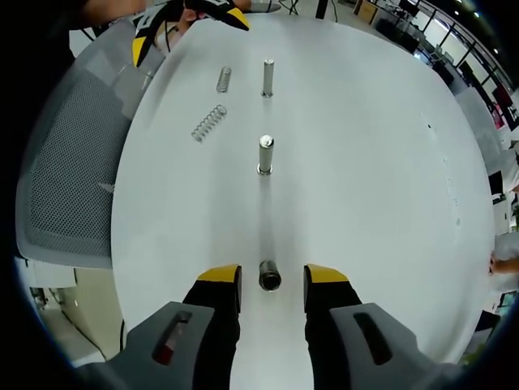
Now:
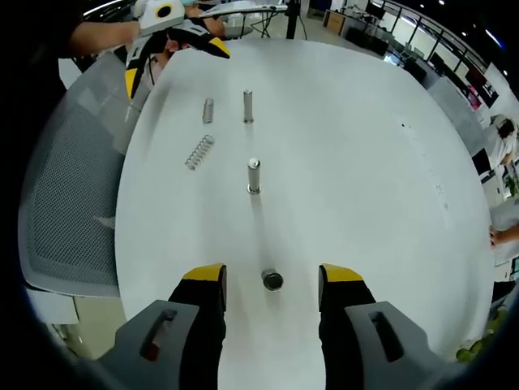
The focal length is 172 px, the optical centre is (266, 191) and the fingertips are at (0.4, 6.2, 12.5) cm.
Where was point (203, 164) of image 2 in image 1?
[211, 135]
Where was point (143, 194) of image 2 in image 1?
[145, 163]
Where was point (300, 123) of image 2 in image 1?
[323, 104]
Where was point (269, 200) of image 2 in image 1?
[280, 182]
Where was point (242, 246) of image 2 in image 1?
[246, 231]
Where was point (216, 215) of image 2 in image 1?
[220, 194]
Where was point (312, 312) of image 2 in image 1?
[301, 312]
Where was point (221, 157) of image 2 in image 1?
[232, 130]
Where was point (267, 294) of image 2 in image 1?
[263, 290]
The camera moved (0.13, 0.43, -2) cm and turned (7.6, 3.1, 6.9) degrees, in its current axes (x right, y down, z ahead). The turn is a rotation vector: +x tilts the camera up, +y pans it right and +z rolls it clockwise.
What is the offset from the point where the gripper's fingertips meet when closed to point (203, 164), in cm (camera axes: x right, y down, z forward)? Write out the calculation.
In image 1: (211, 135)
Lens distortion: small
With the camera's turn undone = (211, 135) rotated by (-7.6, -3.1, -6.9) degrees = (198, 166)
Parallax in x = 198 − 203 = -5 px, too small to triangulate
Depth by eye ≈ 21.5 cm
Right of the camera ≈ -8.4 cm
Down from the camera ≈ -3.7 cm
Offset = (right, down, depth) − fingertips = (-8.4, -3.7, 21.5) − (0.4, 6.2, 12.5) = (-8.8, -9.9, 9.0) cm
Is that point where the fingertips would close? no
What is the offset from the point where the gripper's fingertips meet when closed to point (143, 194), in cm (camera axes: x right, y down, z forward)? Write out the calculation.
In image 1: (145, 163)
Lens distortion: large, but it mostly cancels out here
With the camera's turn undone = (145, 163) rotated by (-7.6, -3.1, -6.9) degrees = (130, 201)
Parallax in x = 130 − 143 = -13 px
Pixels from centre = 130 − 266 = -136 px
Depth = (focal length × move right − pixels from centre × move ahead) ÷ parallax = (172 × 0.13 − (-136) × (-2)) ÷ (-13) = (22.36 − 272) ÷ (-13) = -249.64 ÷ (-13) = 19.2 cm
Right of the camera ≈ -16.8 cm
Down from the camera ≈ 0.4 cm
Offset = (right, down, depth) − fingertips = (-16.8, 0.4, 19.2) − (0.4, 6.2, 12.5) = (-17.2, -5.8, 6.7) cm
Is that point where the fingertips would close? no
